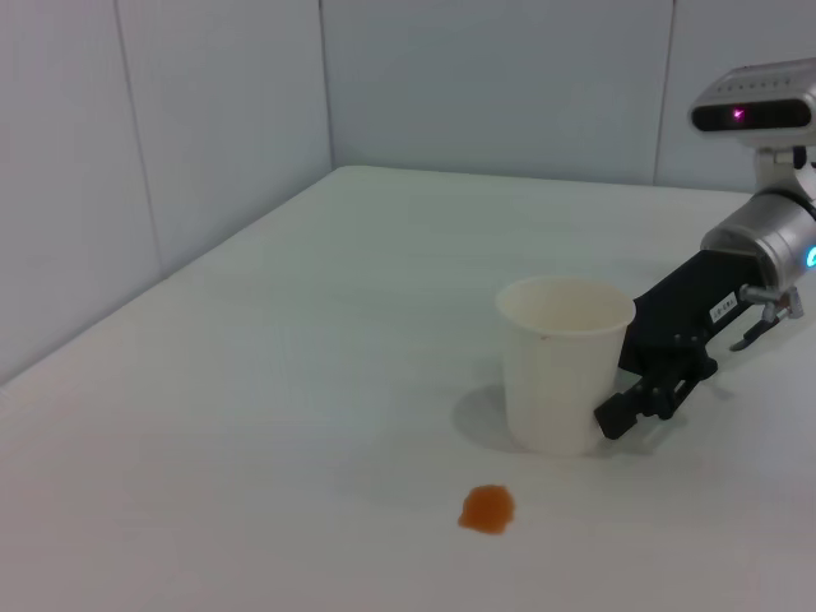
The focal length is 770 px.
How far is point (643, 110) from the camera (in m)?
0.85
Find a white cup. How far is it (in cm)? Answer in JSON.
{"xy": [561, 364], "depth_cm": 38.9}
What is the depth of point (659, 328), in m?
0.43
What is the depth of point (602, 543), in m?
0.37
